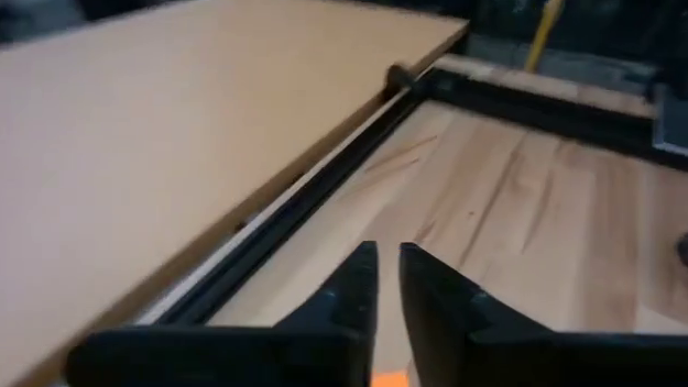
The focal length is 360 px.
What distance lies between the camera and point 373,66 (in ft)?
2.01

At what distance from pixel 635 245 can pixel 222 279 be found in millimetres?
357

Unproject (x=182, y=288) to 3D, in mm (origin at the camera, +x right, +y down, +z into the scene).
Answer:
(-123, 72, 269)

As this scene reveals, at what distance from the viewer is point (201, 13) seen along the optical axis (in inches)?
33.71

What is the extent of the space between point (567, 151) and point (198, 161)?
0.43 m

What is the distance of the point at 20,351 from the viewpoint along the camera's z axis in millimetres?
247

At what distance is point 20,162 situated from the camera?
0.41 meters

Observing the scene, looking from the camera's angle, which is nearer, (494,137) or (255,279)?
(255,279)

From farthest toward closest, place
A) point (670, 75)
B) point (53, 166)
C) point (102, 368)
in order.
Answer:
point (670, 75), point (53, 166), point (102, 368)

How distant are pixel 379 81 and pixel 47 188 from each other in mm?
450

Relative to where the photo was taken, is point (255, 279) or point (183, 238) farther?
point (183, 238)

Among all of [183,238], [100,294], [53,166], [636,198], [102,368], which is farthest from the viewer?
[53,166]

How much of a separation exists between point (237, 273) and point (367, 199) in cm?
14.5

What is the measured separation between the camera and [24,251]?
0.31 meters

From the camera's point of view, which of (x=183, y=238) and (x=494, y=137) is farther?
(x=494, y=137)

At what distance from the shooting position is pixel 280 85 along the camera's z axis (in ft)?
1.83

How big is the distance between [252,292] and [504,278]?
0.667 feet

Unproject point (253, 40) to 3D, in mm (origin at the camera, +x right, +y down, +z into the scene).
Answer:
(-181, -308, 716)

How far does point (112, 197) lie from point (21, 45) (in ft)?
1.96

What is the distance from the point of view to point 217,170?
15.69 inches

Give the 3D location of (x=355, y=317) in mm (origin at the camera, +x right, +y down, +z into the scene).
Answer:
(2, 21, 61)

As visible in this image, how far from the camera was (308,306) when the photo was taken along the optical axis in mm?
65

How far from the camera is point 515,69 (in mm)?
594
